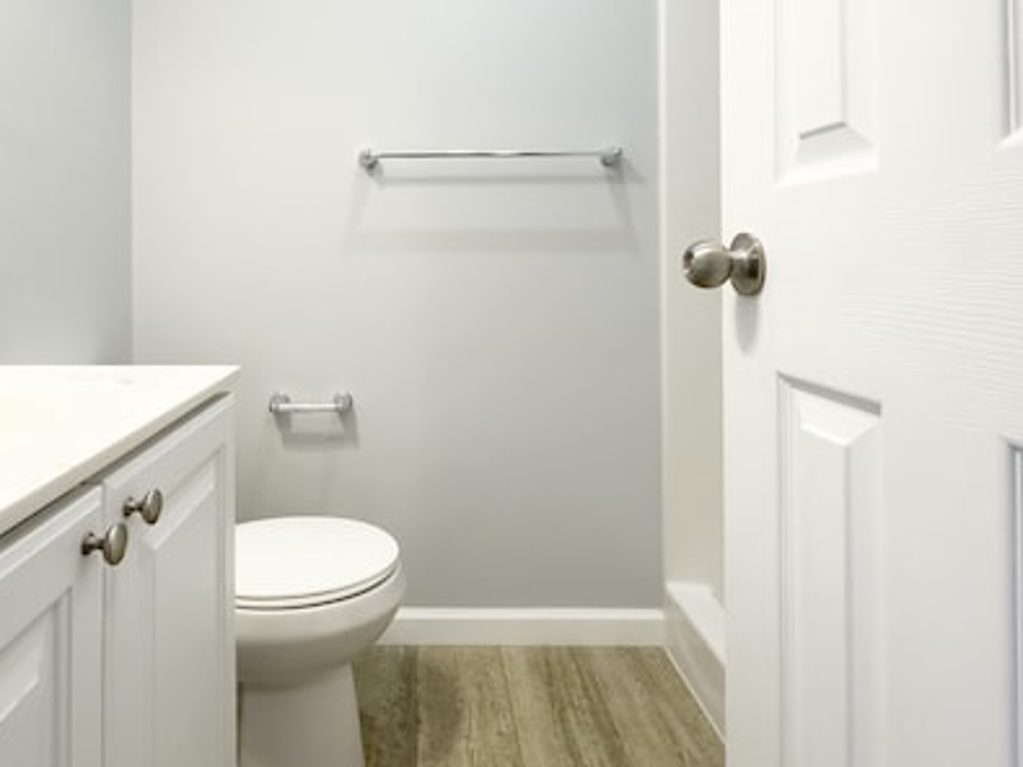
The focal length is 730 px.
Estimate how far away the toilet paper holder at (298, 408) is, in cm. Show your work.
Endpoints: (267, 405), (353, 405)
Actual size ≈ 20.9 cm
Size in the image = 353 - 267 = 86 px
Distance = focal length × actual size / size in the image = 730 × 20.9 / 86 = 177.4 cm
